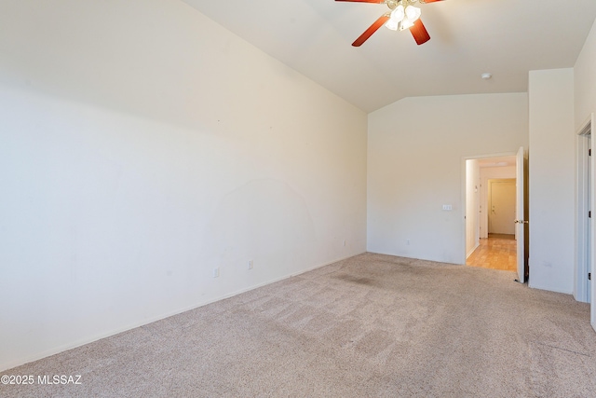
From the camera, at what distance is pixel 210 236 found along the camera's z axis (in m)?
3.32

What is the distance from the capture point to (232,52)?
354 centimetres

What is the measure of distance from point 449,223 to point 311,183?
292cm

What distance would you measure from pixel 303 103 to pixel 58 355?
4254 millimetres

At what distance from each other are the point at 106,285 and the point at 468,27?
4.50 m

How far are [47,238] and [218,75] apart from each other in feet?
7.78

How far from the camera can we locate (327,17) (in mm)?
3270

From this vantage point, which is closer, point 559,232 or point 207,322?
point 207,322

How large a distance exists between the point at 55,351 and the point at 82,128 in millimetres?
1824

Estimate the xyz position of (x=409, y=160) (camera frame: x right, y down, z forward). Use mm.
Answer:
(2375, -815, 6000)

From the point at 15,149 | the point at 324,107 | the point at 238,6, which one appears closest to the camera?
the point at 15,149

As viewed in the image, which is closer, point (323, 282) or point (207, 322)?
point (207, 322)

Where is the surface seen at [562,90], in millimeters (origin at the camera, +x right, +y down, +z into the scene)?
(3485, -1426, 3711)

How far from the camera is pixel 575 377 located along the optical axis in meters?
1.96

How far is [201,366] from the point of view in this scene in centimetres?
209

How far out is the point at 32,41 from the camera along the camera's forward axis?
214 cm

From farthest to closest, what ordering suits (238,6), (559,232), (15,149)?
(559,232) > (238,6) > (15,149)

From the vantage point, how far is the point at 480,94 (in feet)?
17.0

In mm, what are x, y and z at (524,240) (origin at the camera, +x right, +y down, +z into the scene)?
(3579, 647, 4438)

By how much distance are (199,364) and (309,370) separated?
2.71 ft

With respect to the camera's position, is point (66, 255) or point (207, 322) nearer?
point (66, 255)

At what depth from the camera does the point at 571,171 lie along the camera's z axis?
3.63 meters

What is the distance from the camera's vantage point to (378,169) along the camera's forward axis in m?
6.42
